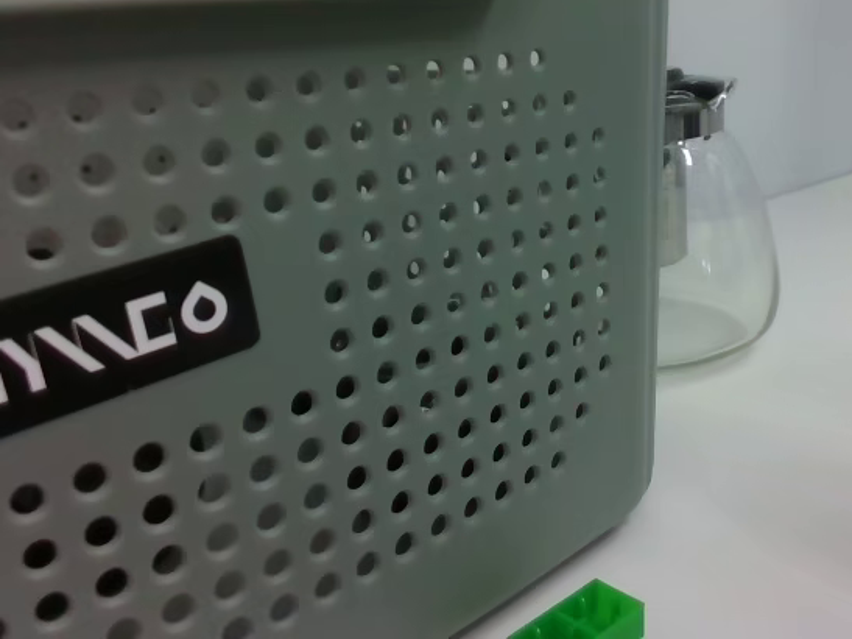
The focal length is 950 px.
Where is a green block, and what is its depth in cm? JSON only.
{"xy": [600, 611], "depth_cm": 23.3}
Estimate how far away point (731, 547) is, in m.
0.275
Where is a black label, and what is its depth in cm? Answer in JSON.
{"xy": [84, 342], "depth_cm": 16.0}
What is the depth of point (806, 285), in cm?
50.6
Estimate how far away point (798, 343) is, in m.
0.426
